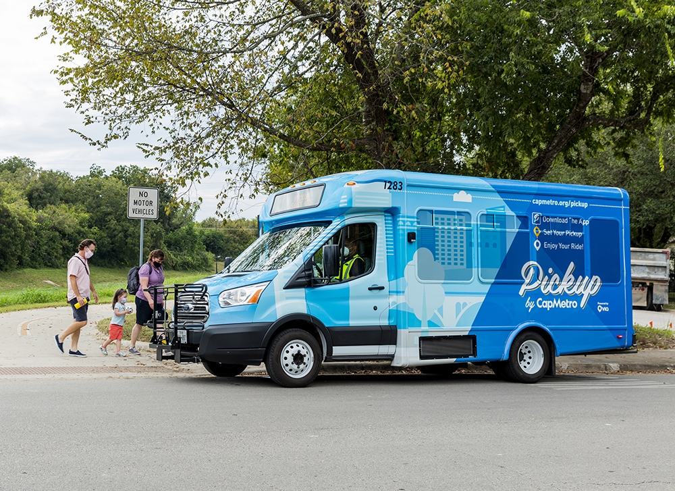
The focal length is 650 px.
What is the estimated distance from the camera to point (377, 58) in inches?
499

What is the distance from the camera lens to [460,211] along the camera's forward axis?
380 inches

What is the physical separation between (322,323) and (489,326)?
270cm

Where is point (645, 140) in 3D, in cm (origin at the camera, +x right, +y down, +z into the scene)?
(1414, -480, 2998)

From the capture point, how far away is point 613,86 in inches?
504

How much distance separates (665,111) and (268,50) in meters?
8.71

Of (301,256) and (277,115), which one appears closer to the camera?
(301,256)

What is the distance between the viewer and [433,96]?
45.1ft

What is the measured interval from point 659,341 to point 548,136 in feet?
17.8

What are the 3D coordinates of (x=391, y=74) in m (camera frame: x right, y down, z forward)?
(1.09, -3.42, 13.09)

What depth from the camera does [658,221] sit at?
3231cm

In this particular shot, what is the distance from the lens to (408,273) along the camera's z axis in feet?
30.1

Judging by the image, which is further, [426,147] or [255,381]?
[426,147]

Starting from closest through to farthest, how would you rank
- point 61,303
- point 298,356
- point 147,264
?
point 298,356 < point 147,264 < point 61,303

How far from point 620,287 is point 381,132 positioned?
18.1ft

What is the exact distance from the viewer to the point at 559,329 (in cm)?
1028

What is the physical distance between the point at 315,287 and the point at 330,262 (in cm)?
47

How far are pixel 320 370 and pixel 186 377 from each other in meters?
2.31

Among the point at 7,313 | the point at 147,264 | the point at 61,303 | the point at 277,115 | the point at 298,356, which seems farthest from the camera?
the point at 61,303

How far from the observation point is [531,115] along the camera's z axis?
12.9m

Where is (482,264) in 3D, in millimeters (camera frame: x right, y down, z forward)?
(2178, 283, 9781)

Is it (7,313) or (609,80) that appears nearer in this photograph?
(609,80)

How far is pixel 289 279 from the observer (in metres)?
8.46
